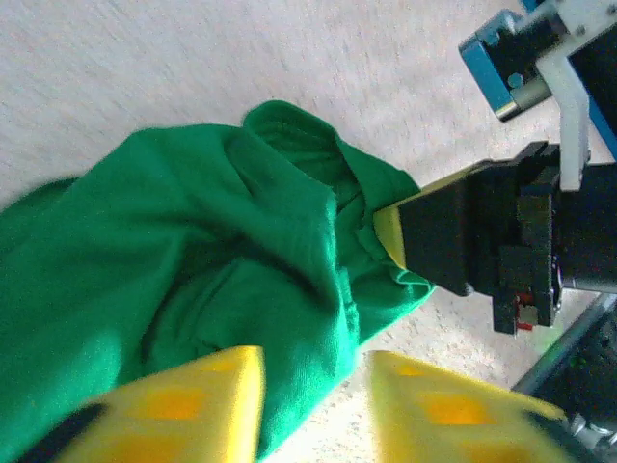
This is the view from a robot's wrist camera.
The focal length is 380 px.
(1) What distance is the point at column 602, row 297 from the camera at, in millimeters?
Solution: Roughly 416 millimeters from the viewpoint.
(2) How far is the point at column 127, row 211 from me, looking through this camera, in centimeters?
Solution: The point at column 127, row 211 sits about 20.6 centimeters away.
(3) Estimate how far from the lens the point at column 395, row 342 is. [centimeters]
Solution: The depth is 30.8 centimeters.
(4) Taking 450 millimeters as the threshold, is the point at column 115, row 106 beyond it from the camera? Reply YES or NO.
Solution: NO
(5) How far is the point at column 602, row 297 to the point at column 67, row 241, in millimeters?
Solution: That's roughly 511 millimeters.
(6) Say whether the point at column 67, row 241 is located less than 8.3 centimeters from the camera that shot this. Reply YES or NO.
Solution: NO
